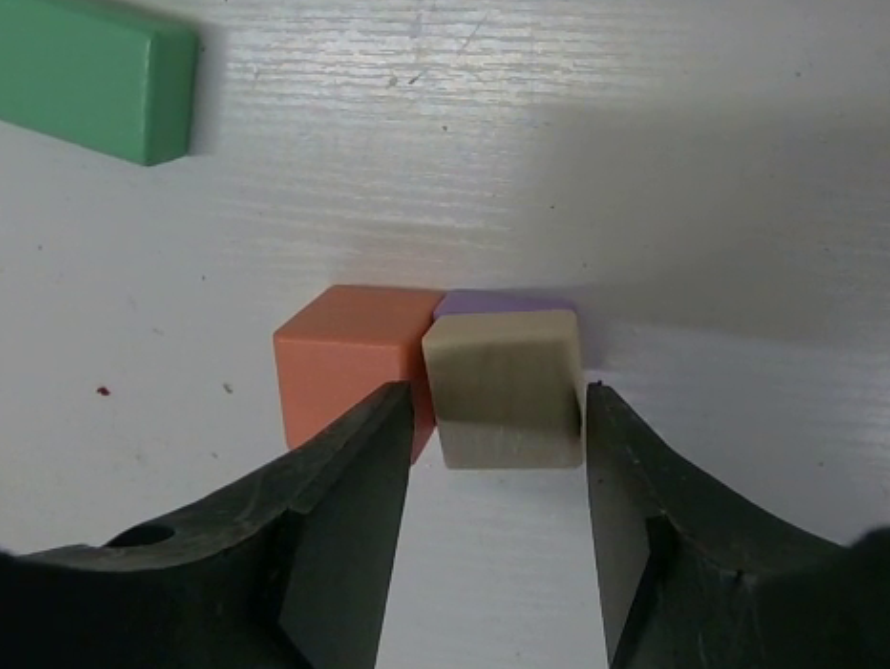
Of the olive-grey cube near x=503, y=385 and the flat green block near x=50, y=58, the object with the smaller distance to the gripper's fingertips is the olive-grey cube.
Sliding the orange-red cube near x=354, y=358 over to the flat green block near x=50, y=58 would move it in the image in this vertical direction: up.
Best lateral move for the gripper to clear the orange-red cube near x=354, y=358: right.
